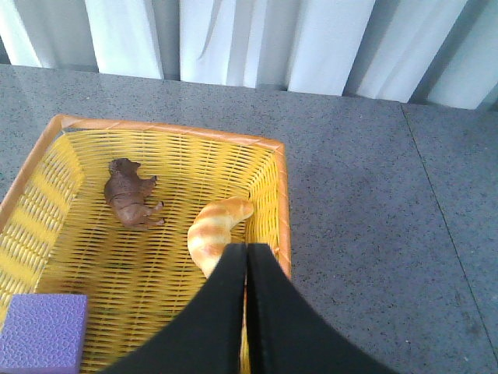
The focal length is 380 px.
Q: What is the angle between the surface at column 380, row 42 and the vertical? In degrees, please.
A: 5
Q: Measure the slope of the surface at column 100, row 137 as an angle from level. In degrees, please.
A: 62
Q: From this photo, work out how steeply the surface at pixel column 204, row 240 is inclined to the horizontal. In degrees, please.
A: 18
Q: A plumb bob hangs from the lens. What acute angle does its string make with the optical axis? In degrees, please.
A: 37
